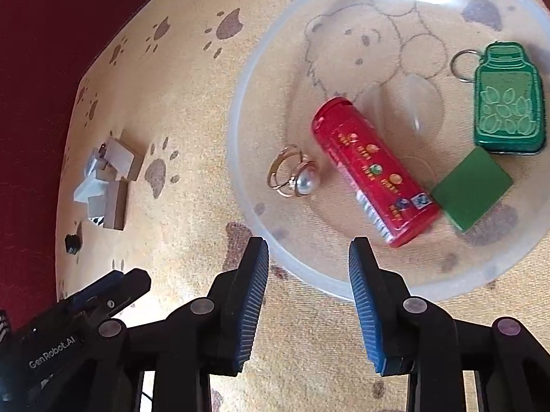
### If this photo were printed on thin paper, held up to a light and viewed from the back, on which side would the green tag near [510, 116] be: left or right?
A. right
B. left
B

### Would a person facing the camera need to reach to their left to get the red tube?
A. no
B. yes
B

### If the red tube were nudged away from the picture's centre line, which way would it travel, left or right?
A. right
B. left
A

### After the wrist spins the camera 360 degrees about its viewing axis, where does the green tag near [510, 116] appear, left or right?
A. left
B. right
B

